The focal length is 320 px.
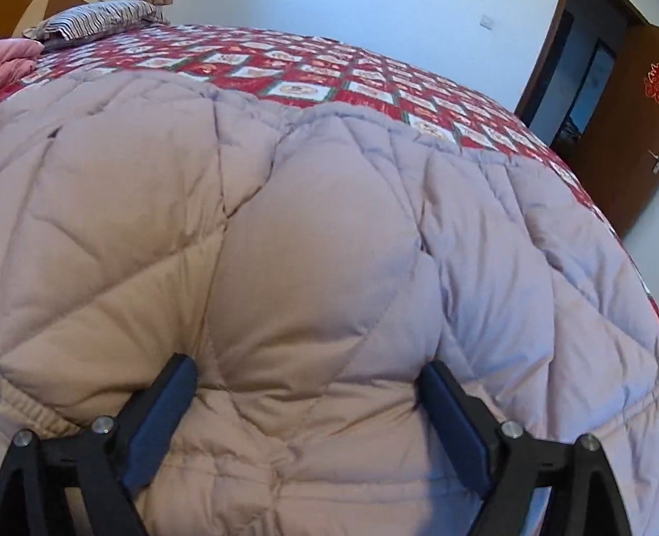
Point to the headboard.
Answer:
(6,6)

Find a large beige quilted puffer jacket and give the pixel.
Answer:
[314, 237]

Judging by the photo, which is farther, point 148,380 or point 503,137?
point 503,137

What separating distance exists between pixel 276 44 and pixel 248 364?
82.3cm

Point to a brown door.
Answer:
(647, 124)

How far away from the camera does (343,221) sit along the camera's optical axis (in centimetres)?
9.9

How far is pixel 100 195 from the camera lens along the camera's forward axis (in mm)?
77

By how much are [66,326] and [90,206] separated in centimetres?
3.7

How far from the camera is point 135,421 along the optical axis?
0.187ft

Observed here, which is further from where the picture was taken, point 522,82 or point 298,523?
point 522,82

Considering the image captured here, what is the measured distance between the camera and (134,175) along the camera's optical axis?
8.6cm

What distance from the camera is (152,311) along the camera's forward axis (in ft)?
0.270

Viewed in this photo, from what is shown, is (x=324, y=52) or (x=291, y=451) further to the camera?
(x=324, y=52)

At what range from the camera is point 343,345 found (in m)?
0.090

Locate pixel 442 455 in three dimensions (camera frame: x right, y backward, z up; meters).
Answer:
(0.035, -0.078, -0.056)

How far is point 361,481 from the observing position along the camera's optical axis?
0.072m

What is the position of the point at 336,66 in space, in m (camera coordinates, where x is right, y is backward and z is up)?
(0.022, -0.572, 0.429)

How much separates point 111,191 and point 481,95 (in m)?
1.228

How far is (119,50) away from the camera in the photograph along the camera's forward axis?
19.68 inches

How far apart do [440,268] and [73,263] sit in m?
0.121

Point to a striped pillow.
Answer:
[104, 16]
